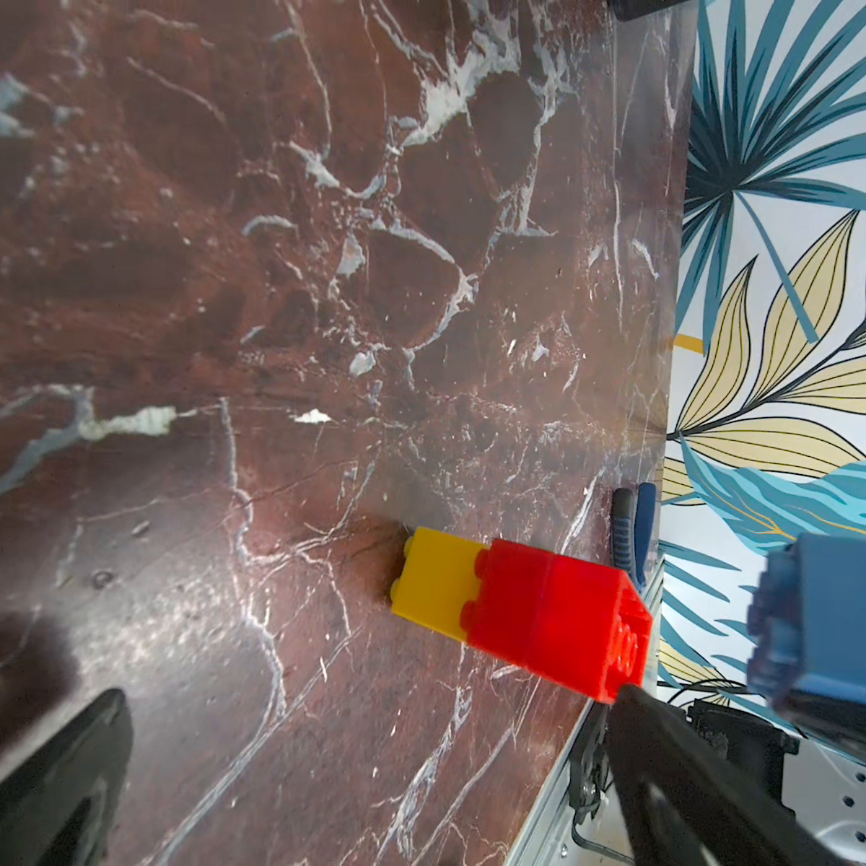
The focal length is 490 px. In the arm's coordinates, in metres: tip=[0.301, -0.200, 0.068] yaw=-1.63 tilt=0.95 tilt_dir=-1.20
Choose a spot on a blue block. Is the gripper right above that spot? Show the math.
Blue block: at (835, 623)
Going straight down, the gripper lands at: (214, 621)
Gap right in the picture ≈ 0.075 m
Gap up in the picture ≈ 0.008 m
Picture right, in the arm's axes = (cos(yaw), sin(yaw)) = (cos(-1.63), sin(-1.63)) = (-0.059, -0.998)
Picture up, in the arm's axes = (-sin(yaw), cos(yaw)) = (0.998, -0.059)
Move = gap right × picture right + gap up × picture up = 0.075 × (-0.059, -0.998) + 0.008 × (0.998, -0.059) = (0.004, -0.075) m
New position = tip + move = (0.301, -0.200) + (0.004, -0.075) = (0.305, -0.275) m
Length of the move = √(0.004² + (-0.075)²) = 0.075 m
Lined up (within 0.02 m)? 0.075 ≥ 0.02, so no
